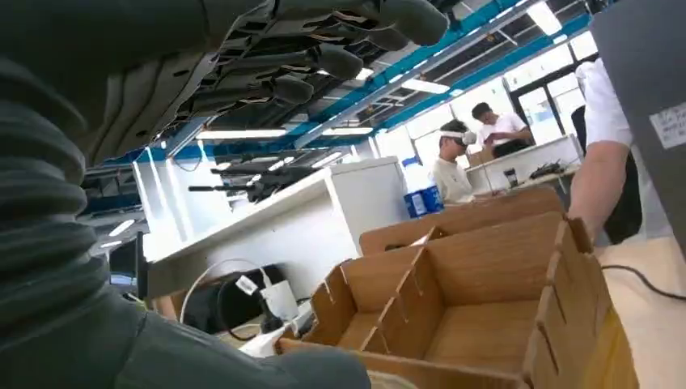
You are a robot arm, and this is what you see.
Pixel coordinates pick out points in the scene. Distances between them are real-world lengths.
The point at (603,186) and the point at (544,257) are 56.2 centimeters apart.
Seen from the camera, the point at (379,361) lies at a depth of 17.9 centimeters.
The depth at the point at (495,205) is 24.6 centimeters.
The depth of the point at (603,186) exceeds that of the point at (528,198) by 41.5 centimeters.
